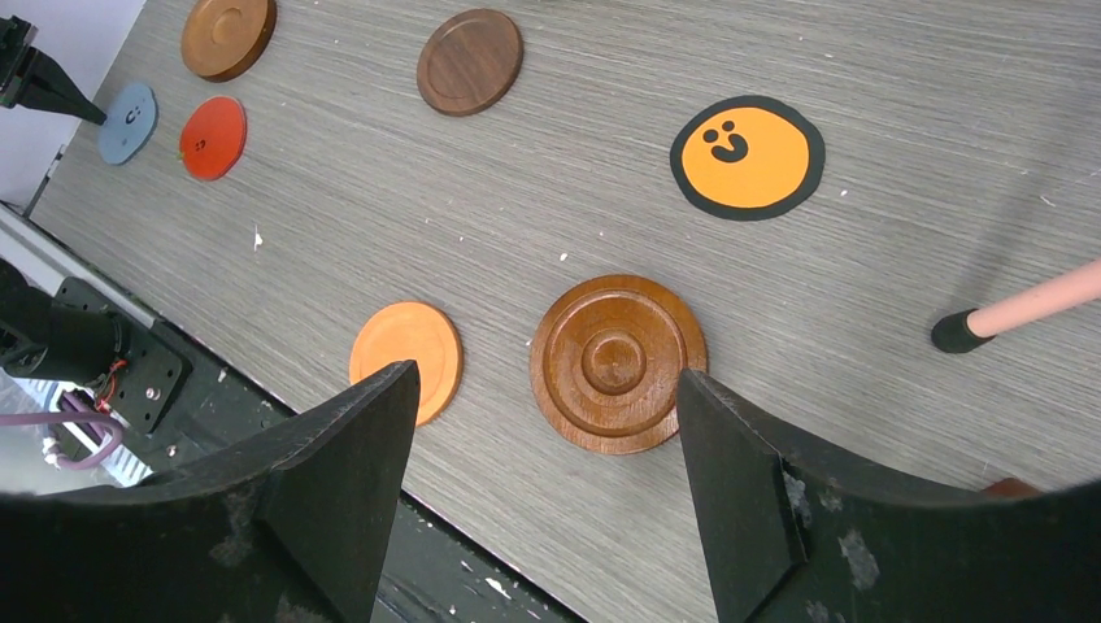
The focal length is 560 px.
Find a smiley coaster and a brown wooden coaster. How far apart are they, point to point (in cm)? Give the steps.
Smiley coaster: at (747, 155), depth: about 34.5 cm
Brown wooden coaster: at (617, 340), depth: about 34.4 cm
Difference across the image: about 14.0 cm
Depth difference = 34.5 - 34.4 = 0.1 cm
Distance = sqrt(difference across the image^2 + depth difference^2) = sqrt(14.0^2 + 0.1^2) = 14.0 cm
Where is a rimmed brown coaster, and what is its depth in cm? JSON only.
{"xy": [231, 25], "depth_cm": 53.3}
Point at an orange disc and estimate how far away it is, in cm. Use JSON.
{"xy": [407, 331], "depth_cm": 39.8}
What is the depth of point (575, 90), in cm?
39.8
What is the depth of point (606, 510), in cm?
33.4
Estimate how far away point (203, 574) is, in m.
0.060
